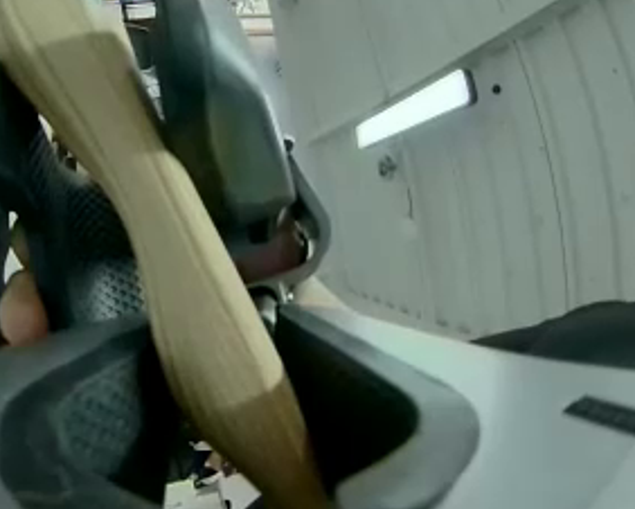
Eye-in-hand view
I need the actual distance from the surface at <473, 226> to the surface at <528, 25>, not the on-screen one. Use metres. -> It comes to 1.25 metres.
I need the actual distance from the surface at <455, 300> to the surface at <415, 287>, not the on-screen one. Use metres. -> It comes to 0.43 metres.
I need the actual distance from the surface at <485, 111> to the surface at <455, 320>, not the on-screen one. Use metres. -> It comes to 1.48 metres.
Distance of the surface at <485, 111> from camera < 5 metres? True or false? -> True
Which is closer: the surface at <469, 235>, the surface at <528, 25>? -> The surface at <528, 25> is the nearer one.
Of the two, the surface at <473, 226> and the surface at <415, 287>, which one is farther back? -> The surface at <415, 287> is further.
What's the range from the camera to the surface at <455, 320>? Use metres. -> Roughly 2.64 metres.
